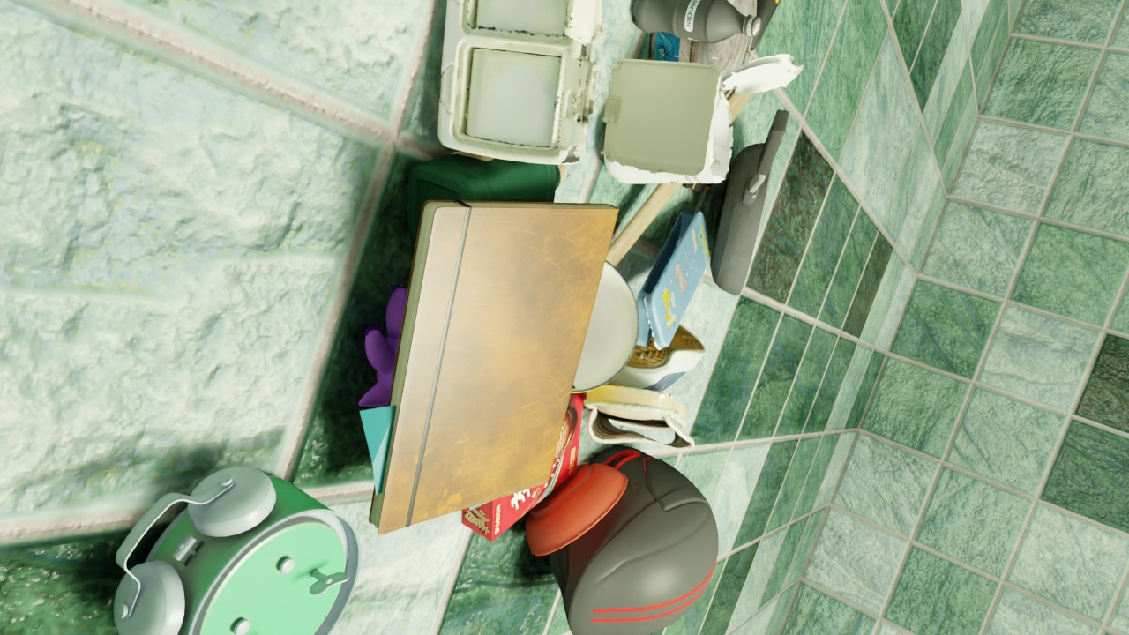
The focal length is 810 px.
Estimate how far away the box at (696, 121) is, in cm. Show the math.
Edges: (610, 81), (799, 73)
Actual size across the line of sight ≈ 16.4 cm
Size in the image = √((799 - 610)² + (81 - 73)²) = 189 px
Depth = focal length · actual size / size in the image = 810 · 16.4 / 189 = 70.3 cm
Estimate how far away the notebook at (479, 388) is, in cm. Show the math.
Edges: (512, 203), (459, 510)
Actual size across the line of sight ≈ 21.8 cm
Size in the image = √((512 - 459)² + (510 - 203)²) = 312 px
Depth = focal length · actual size / size in the image = 810 · 21.8 / 312 = 56.6 cm
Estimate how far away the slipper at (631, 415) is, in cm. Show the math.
Edges: (584, 407), (687, 418)
Actual size across the line of sight ≈ 10.2 cm
Size in the image = √((687 - 584)² + (418 - 407)²) = 104 px
Depth = focal length · actual size / size in the image = 810 · 10.2 / 104 = 79.4 cm
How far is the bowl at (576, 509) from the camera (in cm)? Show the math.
Edges: (531, 552), (619, 471)
Actual size across the line of sight ≈ 12.2 cm
Size in the image = √((619 - 531)² + (552 - 471)²) = 120 px
Depth = focal length · actual size / size in the image = 810 · 12.2 / 120 = 82.3 cm
